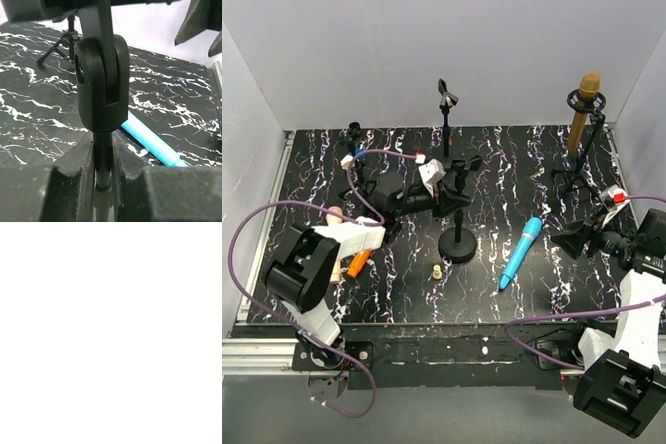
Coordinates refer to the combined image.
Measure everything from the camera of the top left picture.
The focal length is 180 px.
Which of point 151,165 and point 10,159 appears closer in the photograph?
point 10,159

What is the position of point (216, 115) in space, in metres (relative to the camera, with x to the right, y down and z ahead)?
(0.269, 0.012, 0.465)

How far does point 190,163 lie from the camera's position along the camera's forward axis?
1.184 ft

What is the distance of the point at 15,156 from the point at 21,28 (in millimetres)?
479

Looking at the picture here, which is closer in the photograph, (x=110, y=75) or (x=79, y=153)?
(x=110, y=75)

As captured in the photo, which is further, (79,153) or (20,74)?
(20,74)

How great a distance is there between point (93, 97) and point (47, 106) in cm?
35.1

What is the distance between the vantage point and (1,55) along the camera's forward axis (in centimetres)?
48.9

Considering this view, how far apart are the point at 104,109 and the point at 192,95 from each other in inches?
18.85

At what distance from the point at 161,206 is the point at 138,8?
0.624m

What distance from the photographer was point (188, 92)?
510 millimetres

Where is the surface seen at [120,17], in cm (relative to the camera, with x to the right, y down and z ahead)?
(3.0, -30.2, 58.5)

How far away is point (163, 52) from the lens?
0.628m

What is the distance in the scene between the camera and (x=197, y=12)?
11.73 inches

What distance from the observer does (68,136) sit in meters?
0.358

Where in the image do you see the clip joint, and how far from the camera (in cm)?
(100, 83), 7.3 cm

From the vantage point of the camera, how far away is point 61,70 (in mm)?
488

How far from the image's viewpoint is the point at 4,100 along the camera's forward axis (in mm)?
390
